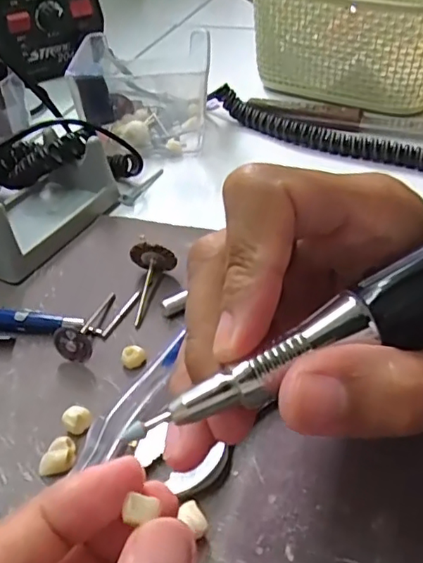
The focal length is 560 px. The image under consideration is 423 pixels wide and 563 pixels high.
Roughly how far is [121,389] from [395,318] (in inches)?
5.26

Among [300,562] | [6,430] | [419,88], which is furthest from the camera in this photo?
[419,88]

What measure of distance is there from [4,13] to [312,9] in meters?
0.263

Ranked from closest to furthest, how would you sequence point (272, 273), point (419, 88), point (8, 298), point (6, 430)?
point (272, 273), point (6, 430), point (8, 298), point (419, 88)

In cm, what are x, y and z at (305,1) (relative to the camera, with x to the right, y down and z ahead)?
(6.9, -20.7, 40.8)

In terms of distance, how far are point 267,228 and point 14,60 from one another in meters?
0.447

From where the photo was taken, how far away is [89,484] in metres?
0.130

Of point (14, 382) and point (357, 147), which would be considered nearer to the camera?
point (14, 382)

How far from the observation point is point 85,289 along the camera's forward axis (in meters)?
0.288

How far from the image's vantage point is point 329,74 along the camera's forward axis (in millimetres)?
432

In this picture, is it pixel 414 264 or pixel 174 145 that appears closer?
pixel 414 264

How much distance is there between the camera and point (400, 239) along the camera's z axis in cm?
15.0

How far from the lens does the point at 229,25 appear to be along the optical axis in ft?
2.193

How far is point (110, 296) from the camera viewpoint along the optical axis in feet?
0.917

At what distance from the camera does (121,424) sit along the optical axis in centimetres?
21.2

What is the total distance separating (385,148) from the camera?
0.377 metres

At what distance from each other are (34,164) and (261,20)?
0.231 metres

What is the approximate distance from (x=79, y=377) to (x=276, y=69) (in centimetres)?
32.4

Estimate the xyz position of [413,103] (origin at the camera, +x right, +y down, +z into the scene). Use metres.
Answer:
(0.152, -0.134, 0.420)

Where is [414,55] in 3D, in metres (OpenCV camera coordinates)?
(0.144, -0.160, 0.395)

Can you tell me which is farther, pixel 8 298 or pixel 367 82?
pixel 367 82

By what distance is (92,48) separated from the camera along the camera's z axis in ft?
1.411

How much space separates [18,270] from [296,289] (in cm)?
17.0
